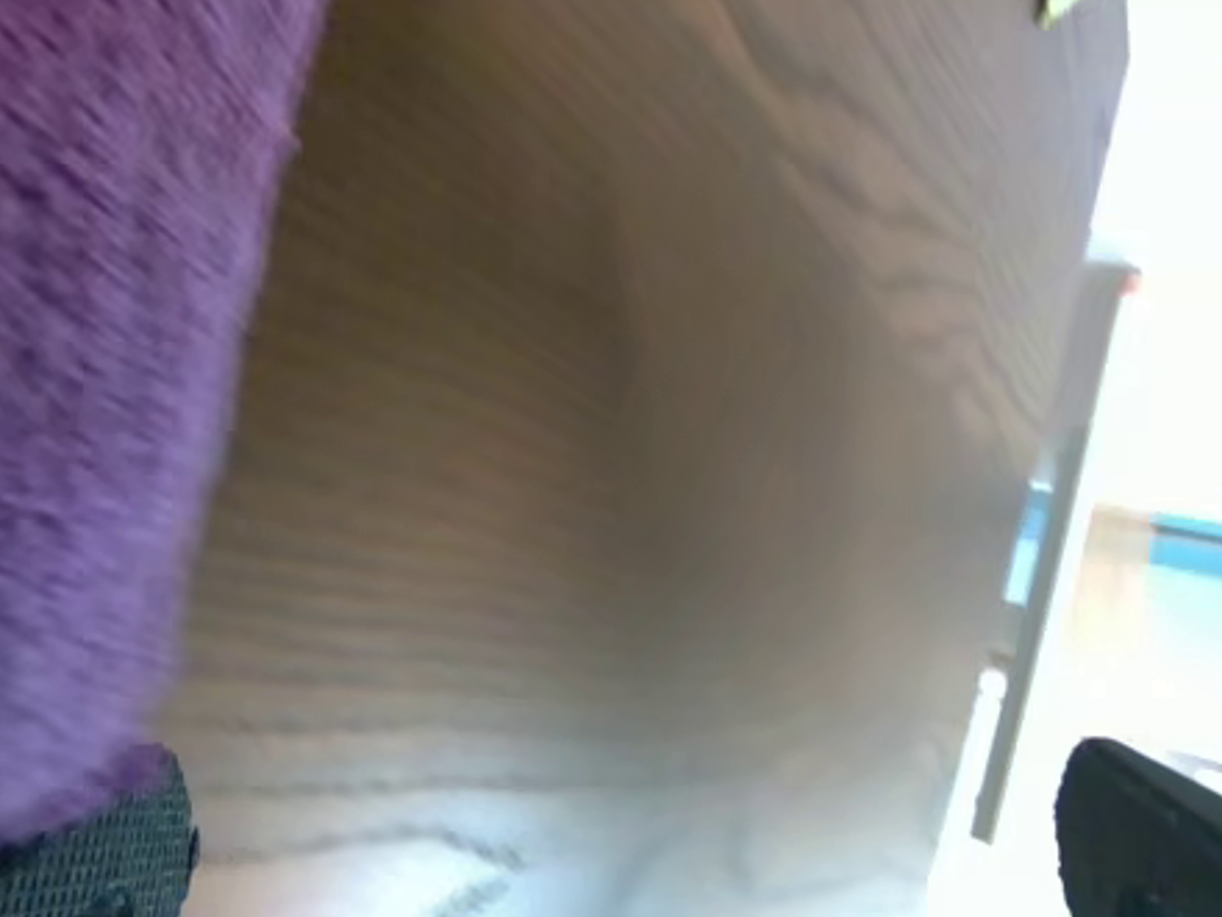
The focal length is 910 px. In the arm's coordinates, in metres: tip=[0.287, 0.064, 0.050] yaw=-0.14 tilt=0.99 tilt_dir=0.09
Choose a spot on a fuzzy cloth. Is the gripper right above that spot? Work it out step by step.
Fuzzy cloth: at (9, 143)
Where the gripper would land: (250, 666)
Offset right in the image ≈ -0.025 m
Offset up in the image ≈ 0.068 m
Image right, in the arm's axes = (cos(yaw), sin(yaw)) = (cos(-0.14), sin(-0.14)) = (0.990, -0.140)
Image up, in the arm's axes = (-sin(yaw), cos(yaw)) = (0.140, 0.990)
Move = offset right * image right + offset up * image up = -0.025 * (0.990, -0.140) + 0.068 * (0.140, 0.990) = (-0.015, 0.071) m
Goal = tip + move = (0.287, 0.064) + (-0.015, 0.071) = (0.272, 0.135) m
Length of the move = sqrt((-0.015)^2 + 0.071^2) = 0.073 m
Lined up (within 0.02 m)? 0.073 >= 0.02, so no
